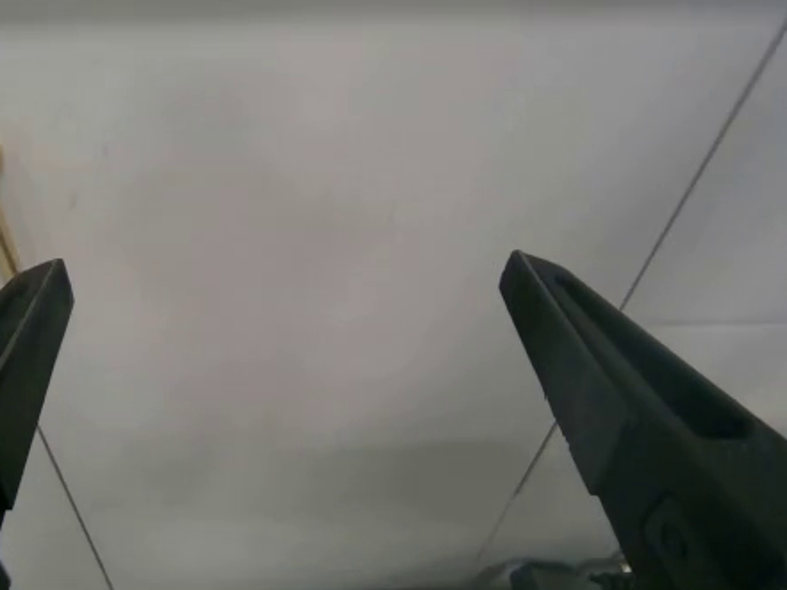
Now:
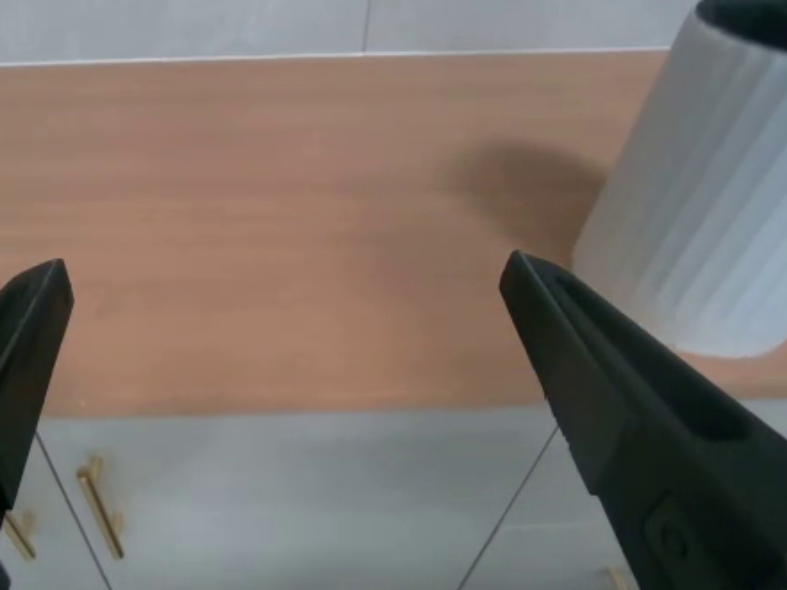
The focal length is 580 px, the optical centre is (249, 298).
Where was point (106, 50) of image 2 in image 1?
out of view
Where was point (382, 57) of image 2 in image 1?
out of view
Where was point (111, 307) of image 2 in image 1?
out of view
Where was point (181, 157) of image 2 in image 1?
out of view
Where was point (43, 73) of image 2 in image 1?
out of view
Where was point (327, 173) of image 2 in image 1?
out of view
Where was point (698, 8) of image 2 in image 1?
out of view
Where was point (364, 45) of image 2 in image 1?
out of view
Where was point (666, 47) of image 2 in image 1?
out of view
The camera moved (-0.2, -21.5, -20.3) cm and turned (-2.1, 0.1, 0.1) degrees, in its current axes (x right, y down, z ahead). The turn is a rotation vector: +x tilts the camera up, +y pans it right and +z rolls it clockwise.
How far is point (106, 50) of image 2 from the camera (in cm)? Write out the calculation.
Same point in image 1: out of view, so can't triangulate
Depth: about 80.3 cm
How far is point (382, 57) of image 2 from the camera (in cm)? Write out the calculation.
Same point in image 1: out of view, so can't triangulate
Depth: about 82.4 cm
